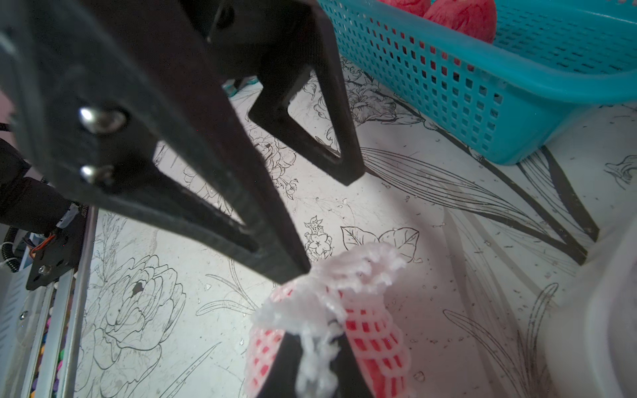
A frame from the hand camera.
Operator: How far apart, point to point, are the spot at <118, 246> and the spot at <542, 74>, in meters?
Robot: Around 0.42 m
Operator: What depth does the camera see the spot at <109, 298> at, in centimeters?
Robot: Around 25 cm
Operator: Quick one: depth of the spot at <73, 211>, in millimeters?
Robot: Around 332 mm
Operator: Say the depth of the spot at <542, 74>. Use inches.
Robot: Around 4 in
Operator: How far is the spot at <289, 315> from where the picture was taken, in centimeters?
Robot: Around 7 cm
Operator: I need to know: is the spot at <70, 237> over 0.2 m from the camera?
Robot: Yep
